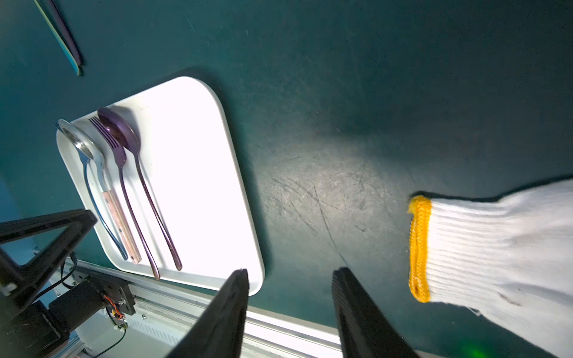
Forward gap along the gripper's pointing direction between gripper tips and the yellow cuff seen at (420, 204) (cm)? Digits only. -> 5.4
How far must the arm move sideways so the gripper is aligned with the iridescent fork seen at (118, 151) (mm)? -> left by 217
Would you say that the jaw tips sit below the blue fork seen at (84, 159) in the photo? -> yes
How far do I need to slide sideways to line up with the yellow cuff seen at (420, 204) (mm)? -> right by 88
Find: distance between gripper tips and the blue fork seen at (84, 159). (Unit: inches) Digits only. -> 14.5
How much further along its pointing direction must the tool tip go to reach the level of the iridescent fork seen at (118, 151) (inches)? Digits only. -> 6.9
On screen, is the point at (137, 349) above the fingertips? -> no
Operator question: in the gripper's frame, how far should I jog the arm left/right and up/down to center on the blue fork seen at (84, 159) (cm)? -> left by 30.2, down by 2.5
